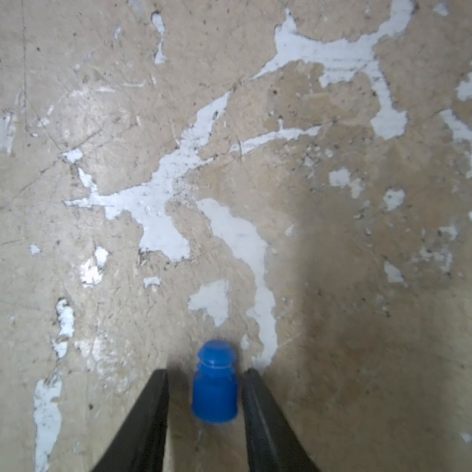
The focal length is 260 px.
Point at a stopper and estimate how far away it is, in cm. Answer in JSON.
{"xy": [215, 388], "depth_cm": 8.7}
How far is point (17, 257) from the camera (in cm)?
10.0
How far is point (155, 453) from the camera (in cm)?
7.8
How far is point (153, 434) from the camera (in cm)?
7.3
